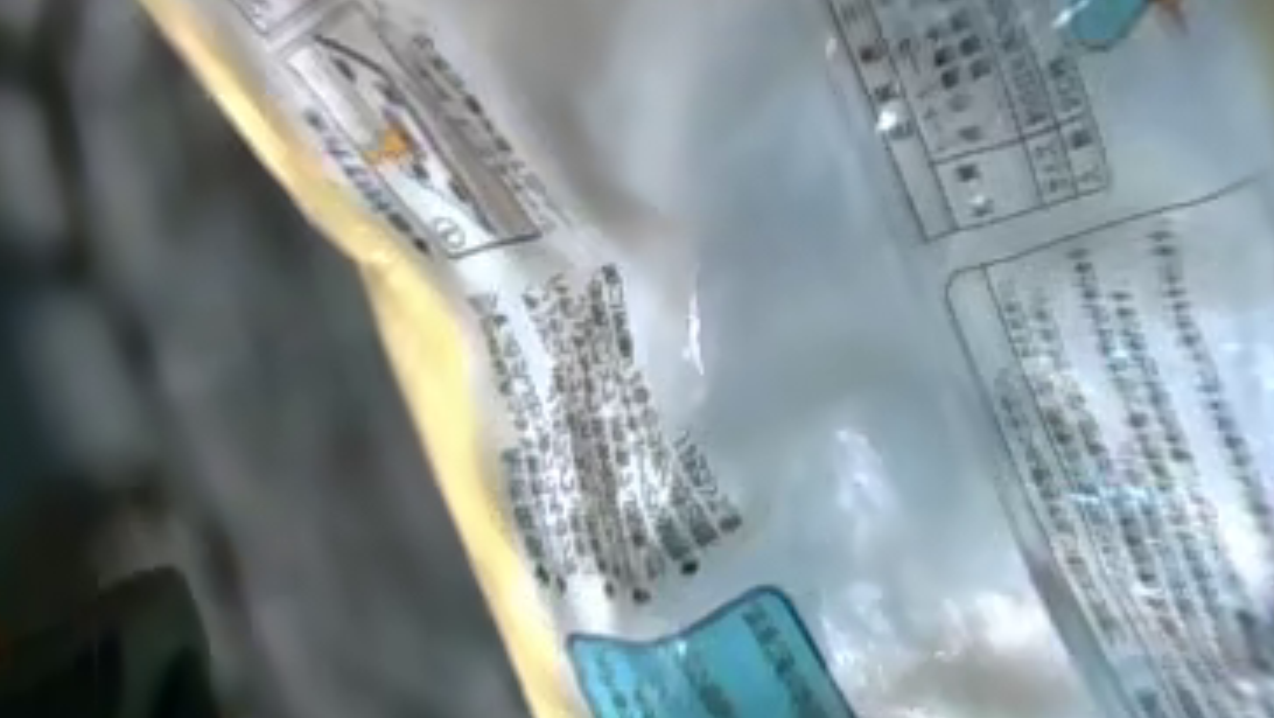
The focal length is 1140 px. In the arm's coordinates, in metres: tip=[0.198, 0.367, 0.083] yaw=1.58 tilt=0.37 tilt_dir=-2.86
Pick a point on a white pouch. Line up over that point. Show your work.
White pouch: at (845, 190)
Spot straight below the gripper: (797, 489)
Gap right in the picture ≈ 0.005 m
Gap up in the picture ≈ 0.034 m
Picture right, in the arm's axes = (cos(yaw), sin(yaw)) = (cos(1.58), sin(1.58)) = (-0.009, 1.000)
Picture up, in the arm's axes = (-sin(yaw), cos(yaw)) = (-1.000, -0.009)
Move = gap right · picture right + gap up · picture up = 0.005 · (-0.009, 1.000) + 0.034 · (-1.000, -0.009) = (-0.034, 0.005) m
New position = tip + move = (0.198, 0.367) + (-0.034, 0.005) = (0.164, 0.372) m
Length of the move = √((-0.034)² + 0.005²) = 0.034 m
Lined up before moving (within 0.02 m)? 0.034 ≥ 0.02, so no
